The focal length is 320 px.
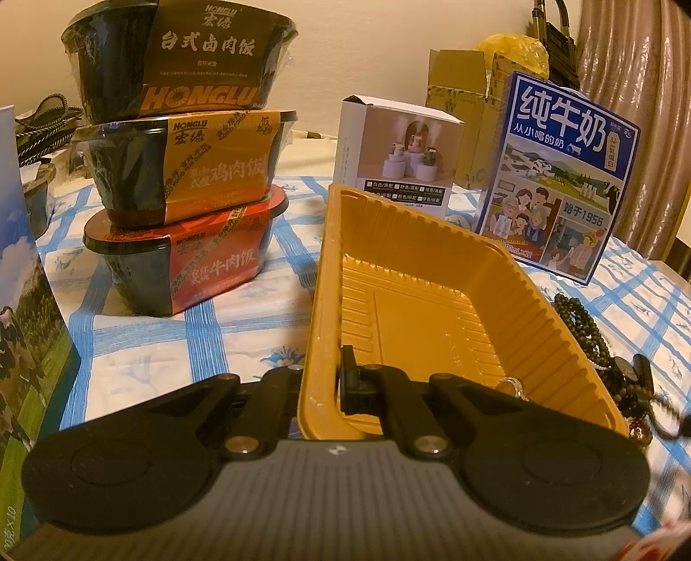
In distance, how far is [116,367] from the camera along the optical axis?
0.646 ft

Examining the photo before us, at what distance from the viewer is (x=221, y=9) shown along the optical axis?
157mm

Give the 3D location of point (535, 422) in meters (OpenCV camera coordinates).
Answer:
(0.048, 0.036, 0.060)

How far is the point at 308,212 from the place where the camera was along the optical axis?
499 millimetres

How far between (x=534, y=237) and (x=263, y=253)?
0.392 meters

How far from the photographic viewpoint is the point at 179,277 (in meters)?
0.244

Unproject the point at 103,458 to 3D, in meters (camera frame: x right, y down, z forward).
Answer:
(-0.046, 0.037, 0.043)

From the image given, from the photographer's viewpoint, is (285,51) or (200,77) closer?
(200,77)

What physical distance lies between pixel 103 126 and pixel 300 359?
0.223 meters

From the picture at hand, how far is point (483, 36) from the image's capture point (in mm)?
1041

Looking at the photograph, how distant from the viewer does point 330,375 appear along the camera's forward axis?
0.375 feet

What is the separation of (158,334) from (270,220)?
0.478 feet

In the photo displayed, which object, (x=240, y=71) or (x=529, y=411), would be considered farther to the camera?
(x=240, y=71)

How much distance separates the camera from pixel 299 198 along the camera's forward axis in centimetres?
55.0

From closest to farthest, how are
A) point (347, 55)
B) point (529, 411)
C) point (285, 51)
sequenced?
point (529, 411) → point (285, 51) → point (347, 55)

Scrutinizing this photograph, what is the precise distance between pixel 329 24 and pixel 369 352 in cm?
114.2

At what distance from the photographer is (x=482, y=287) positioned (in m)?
0.331
